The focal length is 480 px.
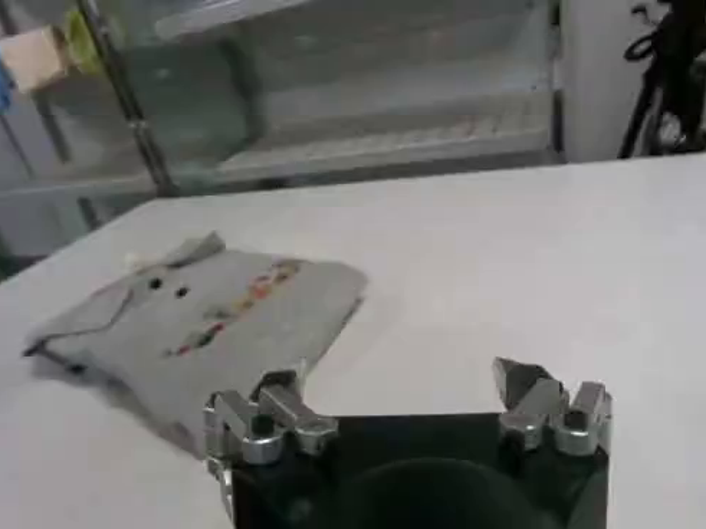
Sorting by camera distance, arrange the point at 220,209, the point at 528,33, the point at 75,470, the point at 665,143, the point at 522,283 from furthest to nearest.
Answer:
the point at 528,33 > the point at 665,143 > the point at 220,209 > the point at 522,283 > the point at 75,470

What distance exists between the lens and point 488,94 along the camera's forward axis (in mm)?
1308

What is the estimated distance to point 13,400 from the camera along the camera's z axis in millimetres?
443

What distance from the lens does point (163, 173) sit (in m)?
1.254

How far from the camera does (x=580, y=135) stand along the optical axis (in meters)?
1.328

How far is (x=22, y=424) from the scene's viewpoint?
408mm

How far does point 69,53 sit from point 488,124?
3.818 ft

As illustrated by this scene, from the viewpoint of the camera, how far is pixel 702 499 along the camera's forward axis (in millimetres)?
208

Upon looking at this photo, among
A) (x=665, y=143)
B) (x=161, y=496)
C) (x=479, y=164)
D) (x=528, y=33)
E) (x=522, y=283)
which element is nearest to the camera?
(x=161, y=496)

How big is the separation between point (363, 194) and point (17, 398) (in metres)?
0.451

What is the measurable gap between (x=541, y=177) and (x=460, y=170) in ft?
2.818

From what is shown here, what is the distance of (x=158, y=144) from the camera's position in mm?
1273

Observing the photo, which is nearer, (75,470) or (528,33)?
(75,470)

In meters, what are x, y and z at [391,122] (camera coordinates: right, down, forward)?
(0.109, -0.388, 1.312)

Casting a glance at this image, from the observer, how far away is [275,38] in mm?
1459

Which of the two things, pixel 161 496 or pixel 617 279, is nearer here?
pixel 161 496

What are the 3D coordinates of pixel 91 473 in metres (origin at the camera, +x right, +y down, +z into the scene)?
(-0.178, 0.143, 0.336)

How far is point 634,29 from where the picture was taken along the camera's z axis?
3.754ft

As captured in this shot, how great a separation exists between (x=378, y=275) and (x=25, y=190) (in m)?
1.765

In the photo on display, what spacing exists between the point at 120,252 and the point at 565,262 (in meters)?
0.620

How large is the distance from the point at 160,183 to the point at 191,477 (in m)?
1.089

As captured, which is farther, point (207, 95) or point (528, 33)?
point (207, 95)

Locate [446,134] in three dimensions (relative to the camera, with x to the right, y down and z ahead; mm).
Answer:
(221, -306, 1112)
